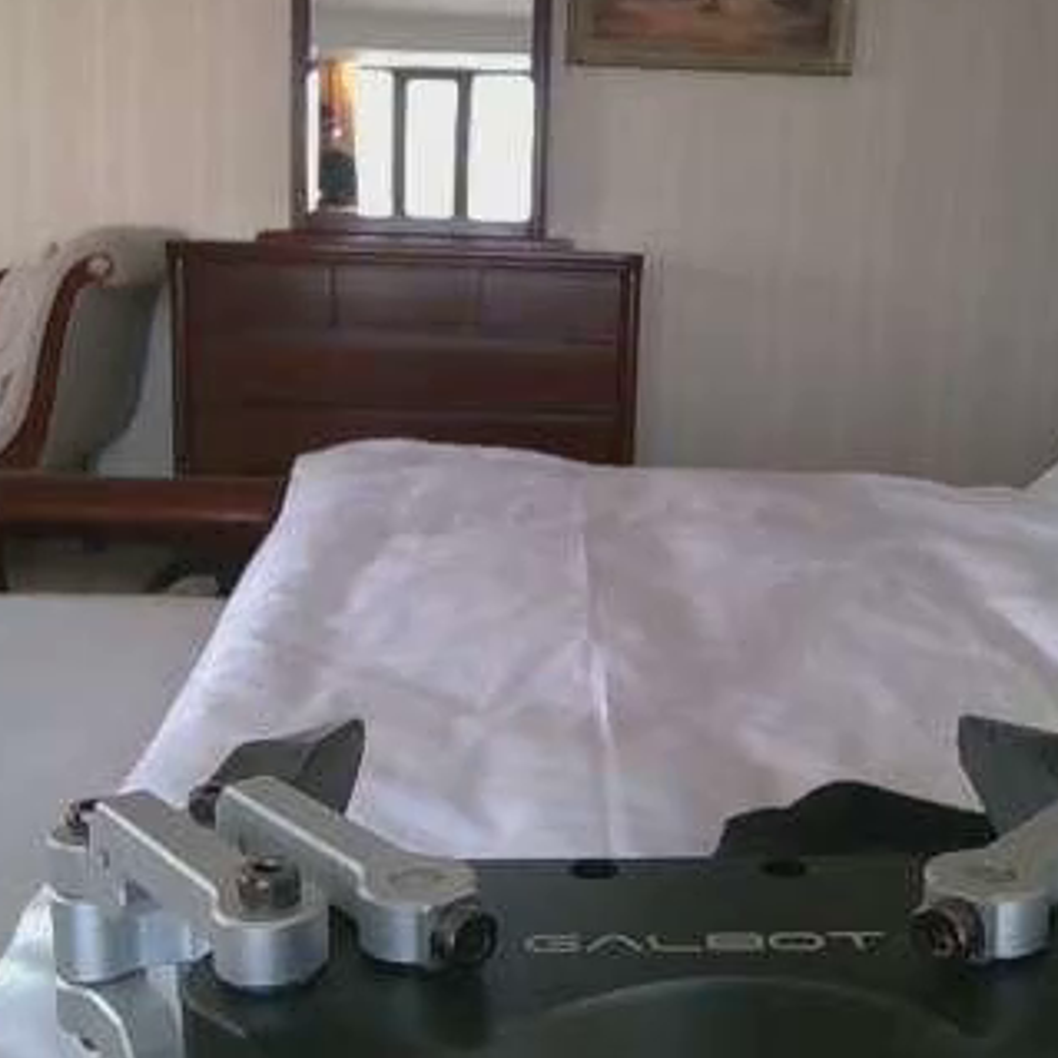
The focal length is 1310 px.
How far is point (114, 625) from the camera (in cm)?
157.1
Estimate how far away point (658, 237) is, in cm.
369.7
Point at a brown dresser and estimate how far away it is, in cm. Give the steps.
Pixel: (316, 343)
Opposite edges: (177, 354), (635, 354)
Size in the image = 635 - 177 = 458 px
True size ≈ 112.2 cm
Depth = focal length * true size / size in the image = 1310 * 112.2 / 458 = 320.9 cm
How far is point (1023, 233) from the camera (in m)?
3.764
